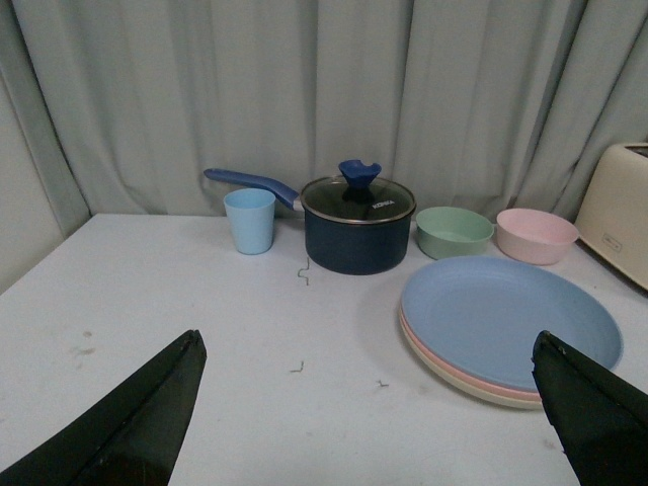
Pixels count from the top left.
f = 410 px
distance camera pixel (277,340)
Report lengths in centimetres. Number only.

46.3

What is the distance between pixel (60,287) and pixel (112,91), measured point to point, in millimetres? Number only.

291

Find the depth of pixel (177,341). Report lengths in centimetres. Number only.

9.2

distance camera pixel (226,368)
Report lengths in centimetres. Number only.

42.6

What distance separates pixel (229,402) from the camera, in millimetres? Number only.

390

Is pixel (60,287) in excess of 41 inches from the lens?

No.

